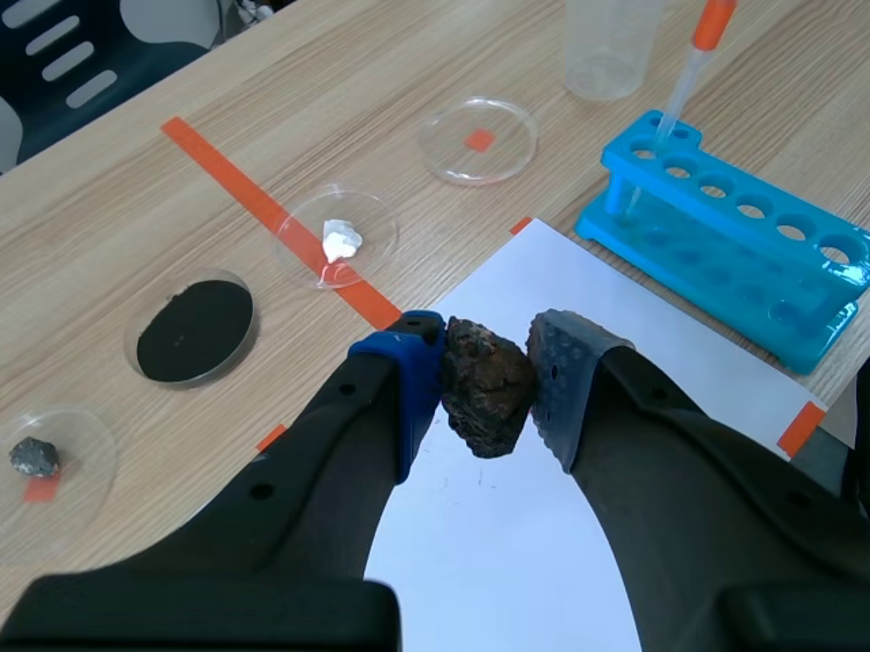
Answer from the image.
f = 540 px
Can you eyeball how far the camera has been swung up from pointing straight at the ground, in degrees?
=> 32°
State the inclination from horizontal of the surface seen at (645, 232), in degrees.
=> 5°
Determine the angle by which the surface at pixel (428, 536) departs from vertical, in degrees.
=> 89°
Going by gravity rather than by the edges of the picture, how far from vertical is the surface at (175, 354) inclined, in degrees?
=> 88°
